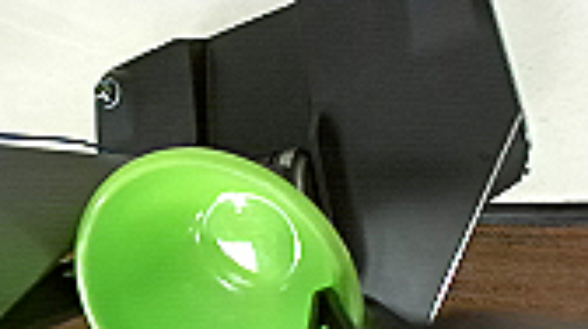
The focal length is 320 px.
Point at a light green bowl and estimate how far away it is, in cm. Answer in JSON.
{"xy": [211, 253], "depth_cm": 17.6}
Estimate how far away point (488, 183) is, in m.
0.334
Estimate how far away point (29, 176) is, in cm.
13.2
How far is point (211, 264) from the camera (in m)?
0.176
